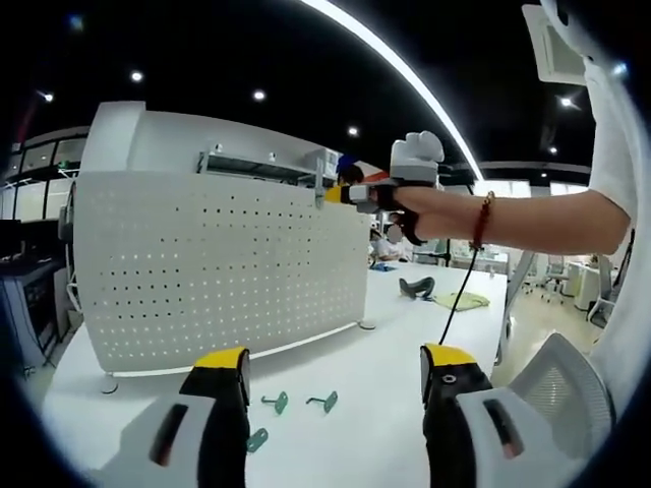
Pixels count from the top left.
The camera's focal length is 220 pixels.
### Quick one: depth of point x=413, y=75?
~142 centimetres.

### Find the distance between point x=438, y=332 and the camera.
~54 centimetres.

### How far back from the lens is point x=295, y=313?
~47 centimetres.

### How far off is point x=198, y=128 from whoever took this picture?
~211 centimetres.

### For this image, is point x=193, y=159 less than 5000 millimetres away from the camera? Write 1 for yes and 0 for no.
1

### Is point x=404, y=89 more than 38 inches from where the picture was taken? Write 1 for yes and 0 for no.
1

